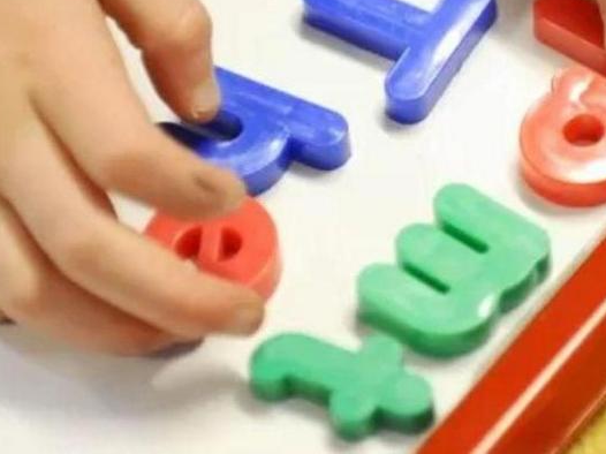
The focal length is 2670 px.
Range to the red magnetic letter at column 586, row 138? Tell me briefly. The camera is 476 mm from the red magnetic letter at column 586, row 138.
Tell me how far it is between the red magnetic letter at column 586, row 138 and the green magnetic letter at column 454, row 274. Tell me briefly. I'd say 38 mm.
